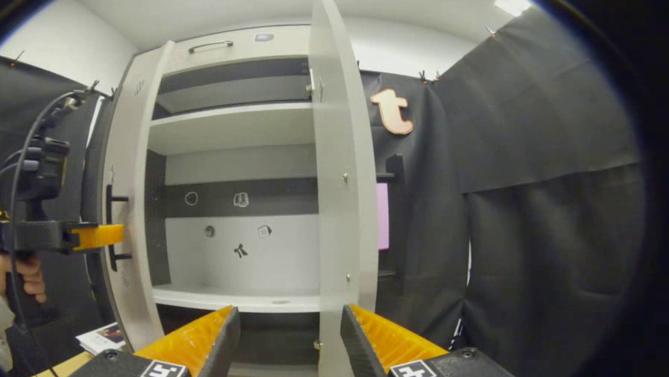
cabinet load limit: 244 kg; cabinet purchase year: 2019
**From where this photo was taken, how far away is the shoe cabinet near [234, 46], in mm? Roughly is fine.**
454

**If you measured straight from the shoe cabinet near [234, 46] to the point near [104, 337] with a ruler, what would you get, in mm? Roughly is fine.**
1038

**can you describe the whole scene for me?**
a pale cabinet stands open in the middle, with bare shelves and a few small markings or stickers on its back panel. black cloth hangs on both sides, with a letter t shape and something pink on the right. orange gripper jaws reach in from the bottom, and on the left a hand holds another gripper-like device with an orange tip.

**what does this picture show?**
a light-coloured cabinet with its doors open and mostly empty shelves, with black cloth hung around it and orange-tipped gripper jaws in front.

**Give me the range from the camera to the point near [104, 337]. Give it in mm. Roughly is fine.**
319

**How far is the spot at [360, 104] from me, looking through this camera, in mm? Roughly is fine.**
180

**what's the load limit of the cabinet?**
the cabinet's load limit is 244 kg.

